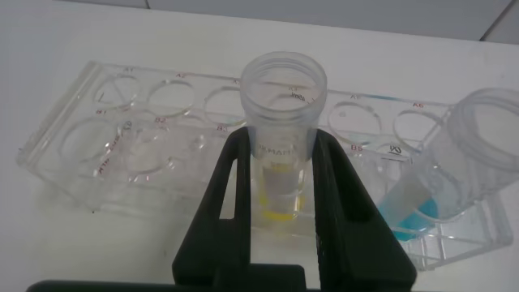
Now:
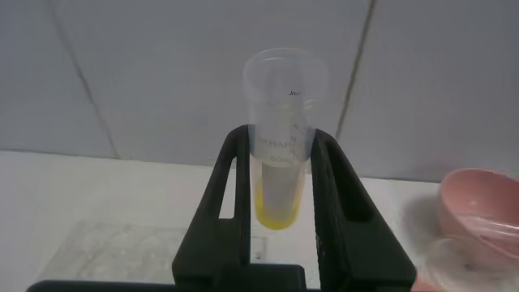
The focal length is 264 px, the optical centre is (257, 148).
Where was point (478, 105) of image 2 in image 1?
out of view
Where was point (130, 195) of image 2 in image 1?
[189, 55]
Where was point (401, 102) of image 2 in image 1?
out of view
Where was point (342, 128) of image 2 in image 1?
out of view
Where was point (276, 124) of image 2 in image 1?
moved
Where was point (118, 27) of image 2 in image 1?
out of view
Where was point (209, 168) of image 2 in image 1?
[303, 28]
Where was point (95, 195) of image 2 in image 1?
[138, 52]
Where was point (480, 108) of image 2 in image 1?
out of view
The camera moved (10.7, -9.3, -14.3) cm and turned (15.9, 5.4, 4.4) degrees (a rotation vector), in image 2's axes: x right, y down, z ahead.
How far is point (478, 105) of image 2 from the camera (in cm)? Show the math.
In image 1: out of view, so can't triangulate
Estimated depth ≈ 37.1 cm
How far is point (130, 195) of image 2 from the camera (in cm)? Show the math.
In image 1: (189, 55)
Lens distortion: small
With the camera's turn undone = (189, 55) rotated by (-15.9, -5.4, -4.4) degrees = (162, 136)
Shift in y = 136 − 195 = -59 px
Pixels from centre = 136 − 148 = -12 px
Depth = (focal length × move down − pixels from centre × move ahead) ÷ shift = (264 × (-9.3) − (-12) × (-14.3)) ÷ (-59) = (-2455.2 − 171.6) ÷ (-59) = -2626.8 ÷ (-59) = 44.5 cm
